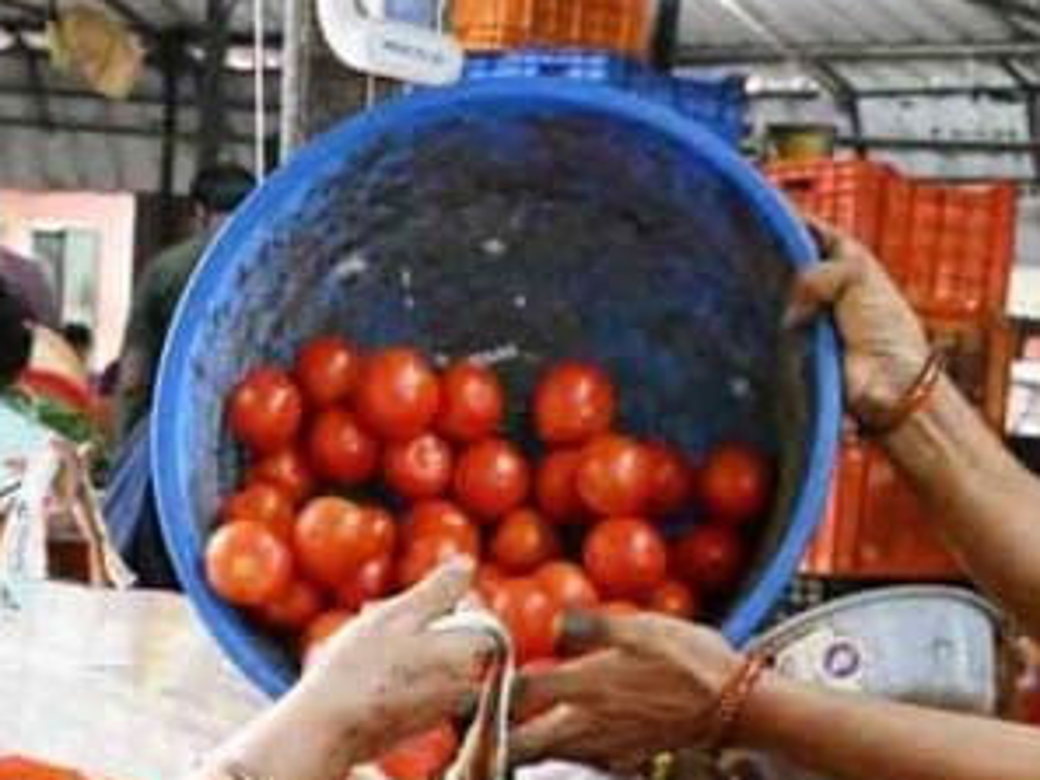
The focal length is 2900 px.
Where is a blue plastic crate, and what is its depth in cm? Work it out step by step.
Location: (632, 78)
Edge pixels: (463, 61), (751, 113)
Apparent size = sqrt((751 - 463)^2 + (113 - 61)^2) = 293 px
True size ≈ 32.8 cm
Depth = focal length * true size / apparent size = 2900 * 32.8 / 293 = 324.6 cm
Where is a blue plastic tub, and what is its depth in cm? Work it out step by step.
Location: (509, 295)
Edge pixels: (180, 316), (810, 260)
Apparent size = sqrt((810 - 180)^2 + (316 - 260)^2) = 632 px
True size ≈ 43.6 cm
Depth = focal length * true size / apparent size = 2900 * 43.6 / 632 = 200.1 cm
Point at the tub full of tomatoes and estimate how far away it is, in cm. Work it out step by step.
Location: (495, 376)
Edge pixels: (152, 438), (824, 327)
Apparent size = sqrt((824 - 152)^2 + (438 - 327)^2) = 681 px
True size ≈ 46.9 cm
Depth = focal length * true size / apparent size = 2900 * 46.9 / 681 = 199.7 cm
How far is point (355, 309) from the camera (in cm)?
204.0
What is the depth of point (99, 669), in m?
1.891
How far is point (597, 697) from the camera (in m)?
1.848
